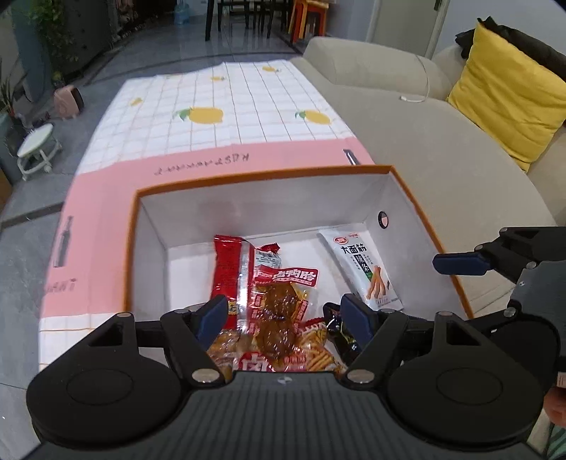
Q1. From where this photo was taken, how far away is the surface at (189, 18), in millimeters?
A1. About 2997 millimeters

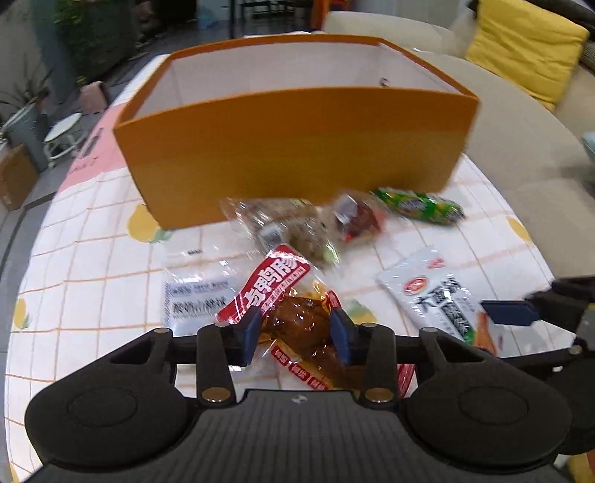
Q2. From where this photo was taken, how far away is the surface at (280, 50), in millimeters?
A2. About 293 millimeters

